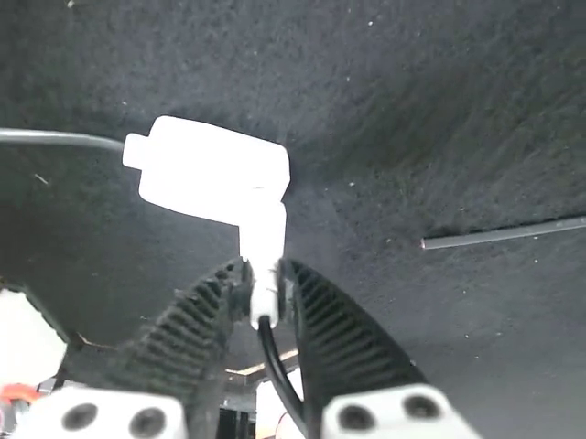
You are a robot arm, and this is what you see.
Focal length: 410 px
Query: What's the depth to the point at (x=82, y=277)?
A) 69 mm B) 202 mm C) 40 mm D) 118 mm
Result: B
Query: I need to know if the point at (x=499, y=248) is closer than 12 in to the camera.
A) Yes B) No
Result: A
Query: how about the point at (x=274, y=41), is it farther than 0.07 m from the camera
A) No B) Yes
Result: B
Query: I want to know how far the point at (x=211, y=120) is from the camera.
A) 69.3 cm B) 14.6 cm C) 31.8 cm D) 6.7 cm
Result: B
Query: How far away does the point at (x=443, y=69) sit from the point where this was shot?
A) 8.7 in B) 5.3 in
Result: B
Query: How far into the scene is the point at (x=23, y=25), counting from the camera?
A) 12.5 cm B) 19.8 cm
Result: A
